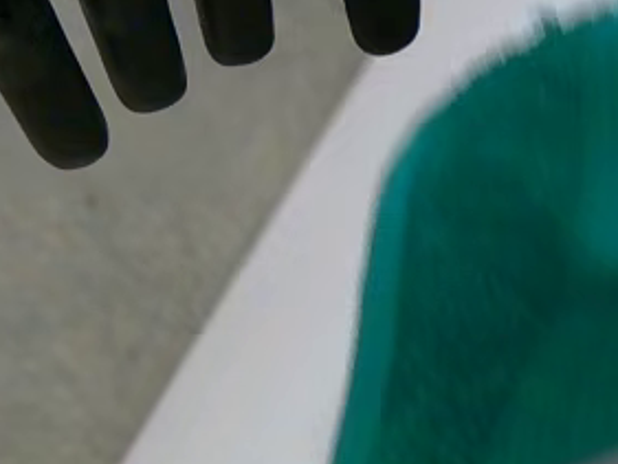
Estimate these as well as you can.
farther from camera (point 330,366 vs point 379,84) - Point 379,84
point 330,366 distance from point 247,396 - 0.078 metres
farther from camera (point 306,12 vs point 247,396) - Point 306,12
